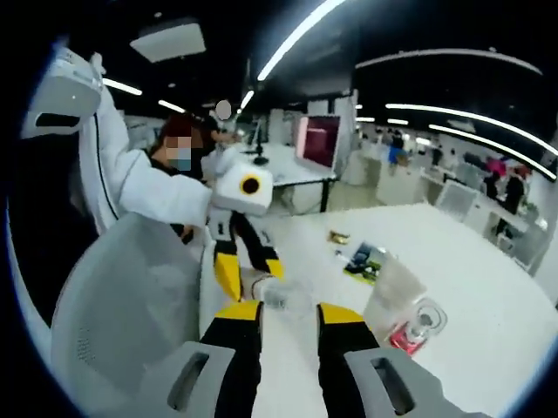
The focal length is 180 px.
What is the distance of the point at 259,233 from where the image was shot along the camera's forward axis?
23.2cm

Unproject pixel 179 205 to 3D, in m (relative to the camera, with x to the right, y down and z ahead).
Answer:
(-0.192, -0.020, 0.274)

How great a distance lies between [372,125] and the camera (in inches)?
149.22

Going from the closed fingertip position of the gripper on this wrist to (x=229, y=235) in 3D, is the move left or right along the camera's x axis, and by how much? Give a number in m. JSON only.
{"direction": "left", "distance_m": 0.080}

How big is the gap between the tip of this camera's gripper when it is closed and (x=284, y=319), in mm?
202

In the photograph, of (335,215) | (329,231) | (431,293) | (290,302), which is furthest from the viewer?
(335,215)

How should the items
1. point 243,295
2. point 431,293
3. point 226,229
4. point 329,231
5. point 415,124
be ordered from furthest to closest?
point 415,124 > point 329,231 > point 431,293 > point 226,229 > point 243,295

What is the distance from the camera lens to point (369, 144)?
3.156 metres

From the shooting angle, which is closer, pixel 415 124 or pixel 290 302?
pixel 290 302

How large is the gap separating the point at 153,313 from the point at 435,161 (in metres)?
4.308

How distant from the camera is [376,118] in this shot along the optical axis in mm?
3661

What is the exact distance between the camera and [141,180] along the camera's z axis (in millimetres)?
231

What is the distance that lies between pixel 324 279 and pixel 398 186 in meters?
2.658

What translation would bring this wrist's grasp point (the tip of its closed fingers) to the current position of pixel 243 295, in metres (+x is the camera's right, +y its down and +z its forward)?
(-0.054, 0.014, 0.024)

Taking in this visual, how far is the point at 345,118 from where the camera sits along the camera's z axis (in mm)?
589

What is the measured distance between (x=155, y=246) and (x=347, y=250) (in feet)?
1.526

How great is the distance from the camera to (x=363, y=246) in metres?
0.492

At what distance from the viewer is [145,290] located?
22.7 centimetres

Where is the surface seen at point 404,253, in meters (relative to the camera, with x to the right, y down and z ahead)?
(0.334, 0.107, 0.468)

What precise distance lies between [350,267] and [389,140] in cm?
407.9

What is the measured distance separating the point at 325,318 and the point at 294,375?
0.193 metres

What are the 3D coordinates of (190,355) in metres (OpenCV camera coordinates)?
(-0.035, 0.049, 0.044)

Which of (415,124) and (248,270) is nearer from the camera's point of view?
(248,270)

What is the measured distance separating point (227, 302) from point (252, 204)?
203mm

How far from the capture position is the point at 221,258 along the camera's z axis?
0.163 meters

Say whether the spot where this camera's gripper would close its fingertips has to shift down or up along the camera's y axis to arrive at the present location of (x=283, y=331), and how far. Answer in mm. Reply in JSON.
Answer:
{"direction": "down", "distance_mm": 133}

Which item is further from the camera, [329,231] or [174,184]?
[329,231]
